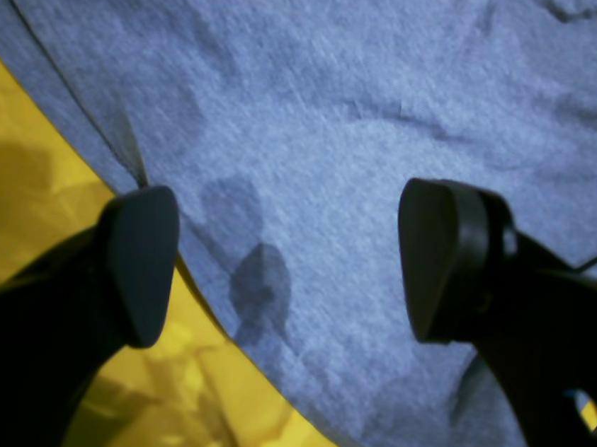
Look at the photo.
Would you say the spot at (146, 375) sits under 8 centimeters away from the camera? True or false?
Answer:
False
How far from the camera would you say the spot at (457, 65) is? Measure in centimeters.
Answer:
Approx. 26.9 centimeters
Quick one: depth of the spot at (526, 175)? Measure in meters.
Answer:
Approx. 0.295 meters
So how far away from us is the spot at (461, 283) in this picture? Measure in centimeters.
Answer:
Approx. 7.5 centimeters
